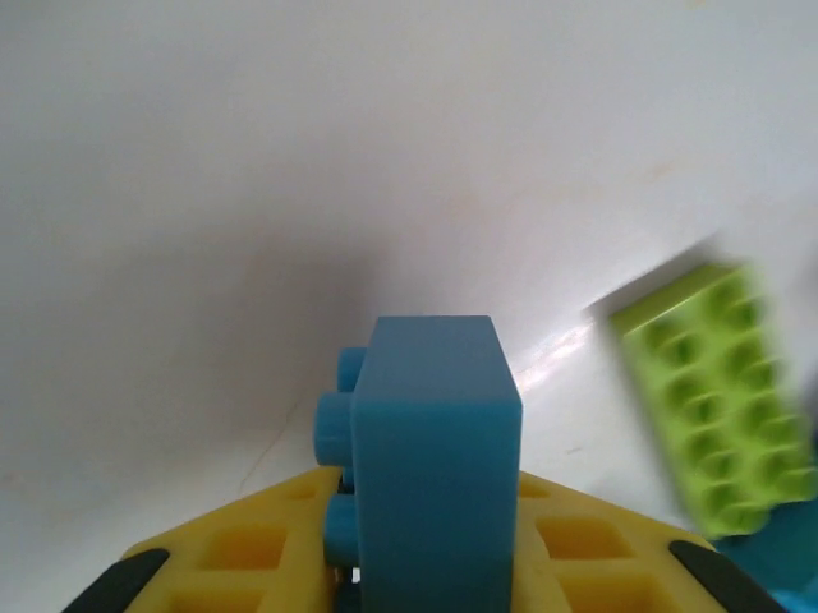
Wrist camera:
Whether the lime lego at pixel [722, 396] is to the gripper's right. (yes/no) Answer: Yes
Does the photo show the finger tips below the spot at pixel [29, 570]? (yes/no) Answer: No
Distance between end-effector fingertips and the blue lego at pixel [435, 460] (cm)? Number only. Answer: 3.9
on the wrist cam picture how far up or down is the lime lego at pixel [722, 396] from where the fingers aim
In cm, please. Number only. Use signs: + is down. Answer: -0.3
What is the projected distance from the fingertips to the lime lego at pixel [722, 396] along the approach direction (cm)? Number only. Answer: 2.6
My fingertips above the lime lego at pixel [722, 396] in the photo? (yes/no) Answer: No
